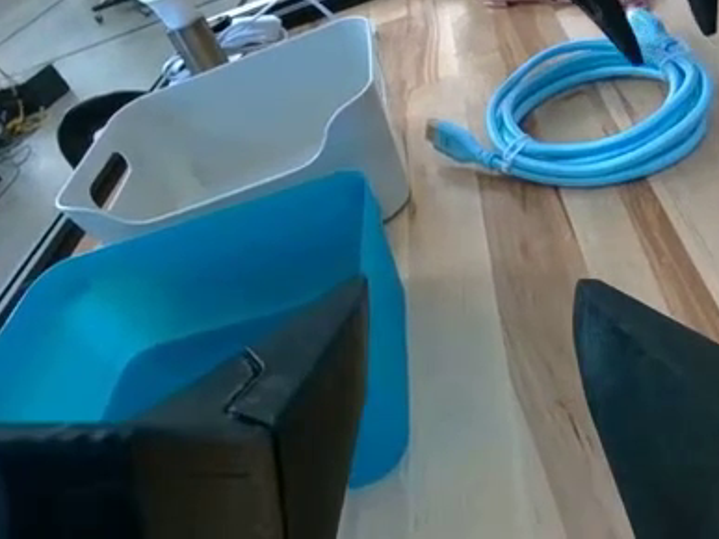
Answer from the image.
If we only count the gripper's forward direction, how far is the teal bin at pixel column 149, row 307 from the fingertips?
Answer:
Something like 19.6 cm.
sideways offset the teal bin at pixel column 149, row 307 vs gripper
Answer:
Approximately 16.5 cm left.
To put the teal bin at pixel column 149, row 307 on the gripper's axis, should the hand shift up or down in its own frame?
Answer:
Move the gripper down.
